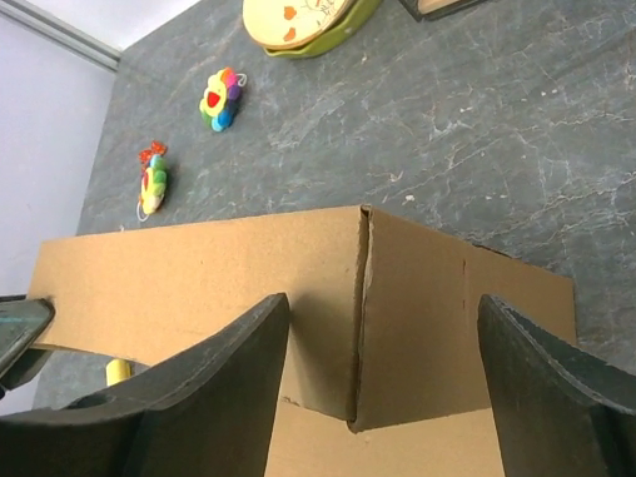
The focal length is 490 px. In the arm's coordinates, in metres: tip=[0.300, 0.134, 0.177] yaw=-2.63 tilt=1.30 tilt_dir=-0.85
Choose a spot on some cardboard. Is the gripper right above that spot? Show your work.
Cardboard: pixel (384, 291)
Spot straight below the gripper: (383, 304)
Offset right in the picture: about 0.008 m
Offset up in the picture: about 0.001 m
Picture right, in the arm's axes = (cos(yaw), sin(yaw)) = (cos(-2.63), sin(-2.63)) = (-0.872, -0.490)
Picture up, in the arm's axes = (-sin(yaw), cos(yaw)) = (0.490, -0.872)
Move = offset right * picture right + offset up * picture up = 0.008 * (-0.872, -0.490) + 0.001 * (0.490, -0.872) = (-0.006, -0.005) m
Target = tip + move = (0.300, 0.134) + (-0.006, -0.005) = (0.294, 0.129) m
Distance to move = sqrt((-0.006)^2 + (-0.005)^2) = 0.008 m
Lined up (within 0.02 m)? 0.008 < 0.02, so yes
